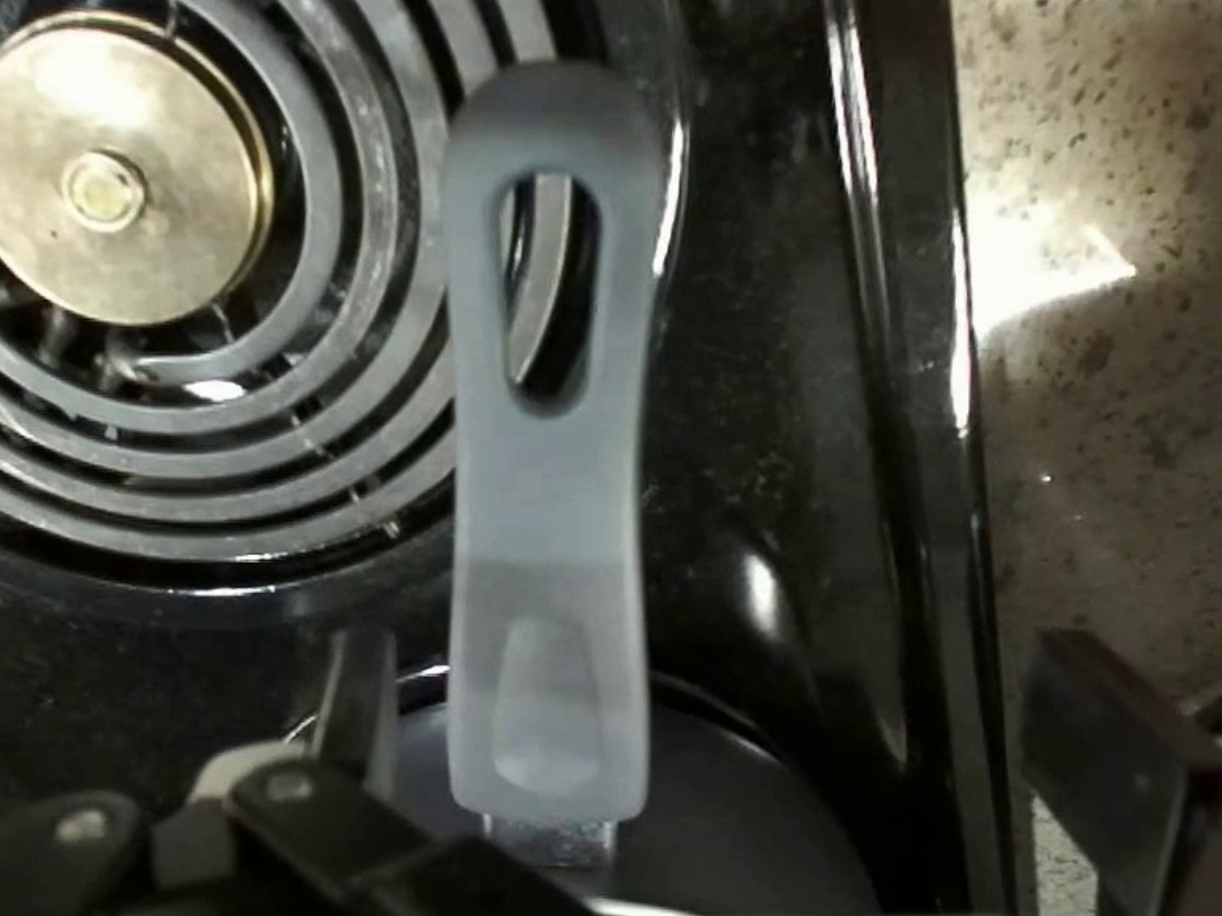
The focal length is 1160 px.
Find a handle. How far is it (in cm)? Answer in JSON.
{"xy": [550, 604], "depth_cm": 18.8}
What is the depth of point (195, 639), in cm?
32.4
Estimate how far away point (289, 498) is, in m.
0.282
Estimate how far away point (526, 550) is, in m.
0.182
